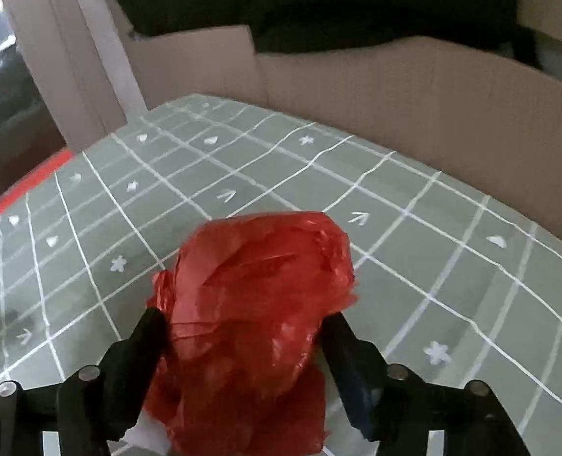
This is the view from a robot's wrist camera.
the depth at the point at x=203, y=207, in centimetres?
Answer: It's about 22.5 cm away.
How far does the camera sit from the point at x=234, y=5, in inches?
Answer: Around 10.4 in.
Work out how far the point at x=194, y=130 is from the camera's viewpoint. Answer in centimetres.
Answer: Somewhere near 32.7 cm.
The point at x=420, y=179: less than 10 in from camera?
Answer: Yes.
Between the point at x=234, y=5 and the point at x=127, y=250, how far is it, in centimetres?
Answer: Best guess: 28.1 cm.
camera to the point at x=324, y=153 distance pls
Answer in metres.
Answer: I'd say 0.257 m.
